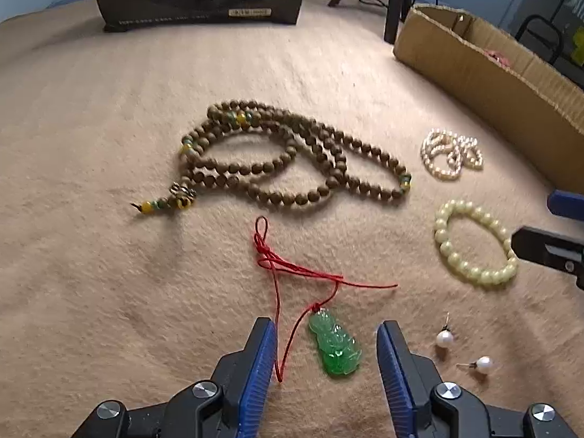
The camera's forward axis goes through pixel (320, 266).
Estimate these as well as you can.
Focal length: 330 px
Prompt: Give three numbers, x, y, z, in cm: the position of the green pendant relative to the camera, with axes x right, y down, z forward.
Response: (0.6, 4.5, 13.5)

